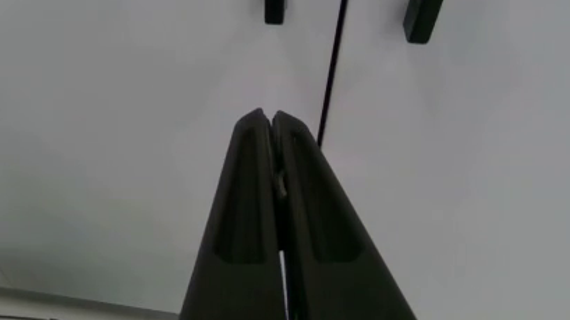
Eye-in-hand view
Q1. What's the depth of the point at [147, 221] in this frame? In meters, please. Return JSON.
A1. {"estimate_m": 0.422}

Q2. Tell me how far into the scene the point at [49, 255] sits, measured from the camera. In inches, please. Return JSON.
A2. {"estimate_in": 20.1}

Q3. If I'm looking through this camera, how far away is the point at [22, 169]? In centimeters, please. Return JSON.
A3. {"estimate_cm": 37.5}

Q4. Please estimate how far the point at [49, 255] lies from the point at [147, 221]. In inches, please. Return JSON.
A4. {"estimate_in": 7.1}

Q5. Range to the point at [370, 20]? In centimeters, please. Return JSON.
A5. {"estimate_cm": 23.6}

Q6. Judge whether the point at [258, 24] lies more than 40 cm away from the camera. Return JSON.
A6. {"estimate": false}

